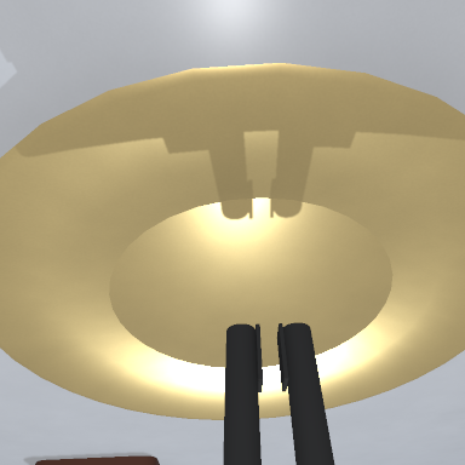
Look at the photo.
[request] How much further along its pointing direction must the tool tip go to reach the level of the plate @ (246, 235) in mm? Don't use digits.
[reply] thirty-nine millimetres
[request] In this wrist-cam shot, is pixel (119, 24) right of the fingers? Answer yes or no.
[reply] no
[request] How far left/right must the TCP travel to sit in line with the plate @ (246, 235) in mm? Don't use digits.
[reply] seven millimetres left
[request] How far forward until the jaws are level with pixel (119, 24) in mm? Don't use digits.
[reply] forty-one millimetres
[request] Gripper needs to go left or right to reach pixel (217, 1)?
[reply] left
